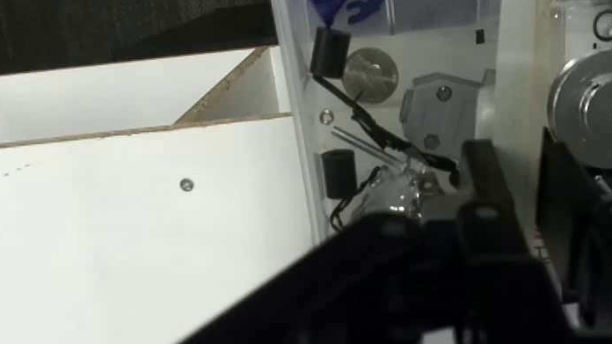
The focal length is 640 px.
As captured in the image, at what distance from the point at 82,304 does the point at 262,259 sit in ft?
0.371

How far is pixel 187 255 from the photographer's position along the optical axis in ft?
1.293

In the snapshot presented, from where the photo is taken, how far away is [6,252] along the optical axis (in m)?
0.409

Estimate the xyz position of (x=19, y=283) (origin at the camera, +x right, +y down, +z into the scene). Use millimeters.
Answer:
(-166, 65, 415)

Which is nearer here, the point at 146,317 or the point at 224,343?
the point at 224,343

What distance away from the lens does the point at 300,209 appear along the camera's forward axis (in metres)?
0.376

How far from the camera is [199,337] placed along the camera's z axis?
9.6 cm

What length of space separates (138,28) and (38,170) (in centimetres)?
83.0

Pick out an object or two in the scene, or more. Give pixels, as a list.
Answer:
- silver wheel (611, 106)
- coin-like disc (370, 75)

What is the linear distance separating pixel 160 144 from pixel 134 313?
0.357ft

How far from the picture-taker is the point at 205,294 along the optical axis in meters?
0.401

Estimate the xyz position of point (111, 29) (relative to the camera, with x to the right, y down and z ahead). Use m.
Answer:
(-0.332, -0.249, 1.177)

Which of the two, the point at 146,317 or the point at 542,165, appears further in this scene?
the point at 146,317

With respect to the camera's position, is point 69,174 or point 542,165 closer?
point 542,165

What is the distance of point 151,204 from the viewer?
1.270ft

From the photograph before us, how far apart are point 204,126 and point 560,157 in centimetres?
24.9

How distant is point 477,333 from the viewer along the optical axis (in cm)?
8.7

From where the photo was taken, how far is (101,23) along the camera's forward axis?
3.856ft
